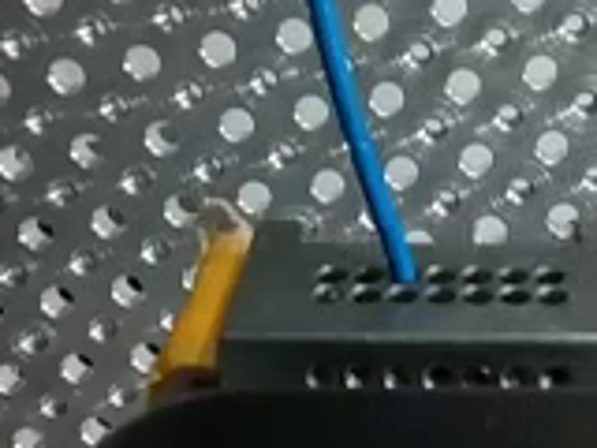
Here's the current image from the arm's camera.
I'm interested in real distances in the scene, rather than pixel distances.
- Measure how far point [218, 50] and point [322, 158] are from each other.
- Somewhere around 38 mm.
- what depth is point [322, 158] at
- 298 mm.
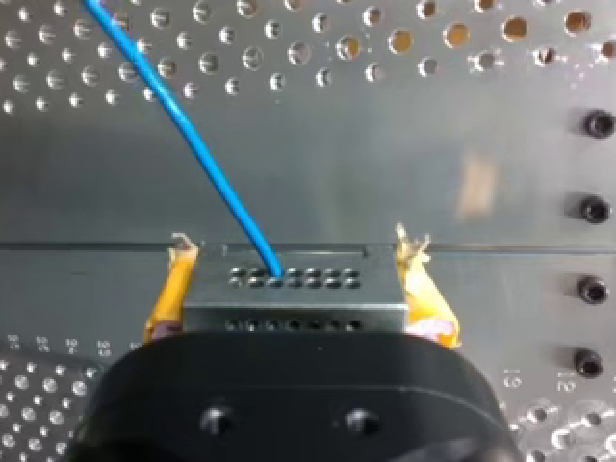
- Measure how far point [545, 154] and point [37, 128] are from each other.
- Somewhere around 229 mm.
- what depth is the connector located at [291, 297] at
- 108 mm.
